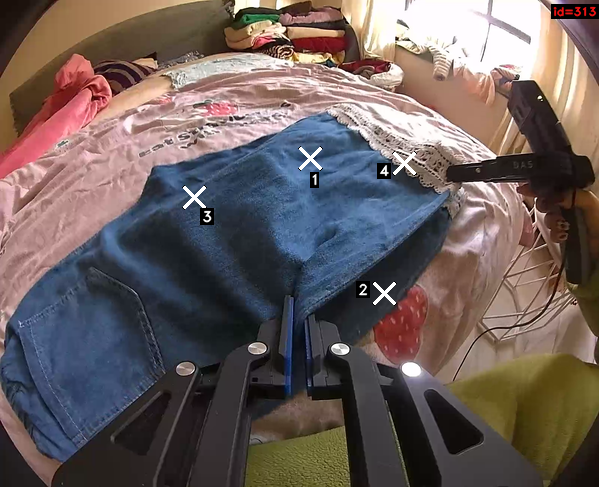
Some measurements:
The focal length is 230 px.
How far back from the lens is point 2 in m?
0.156 m.

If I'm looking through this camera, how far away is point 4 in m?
0.224 m.

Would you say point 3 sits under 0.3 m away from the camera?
Yes.

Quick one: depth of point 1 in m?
0.214 m.

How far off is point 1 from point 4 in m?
0.107 m.

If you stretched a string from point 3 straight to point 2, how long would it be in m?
0.159 m.

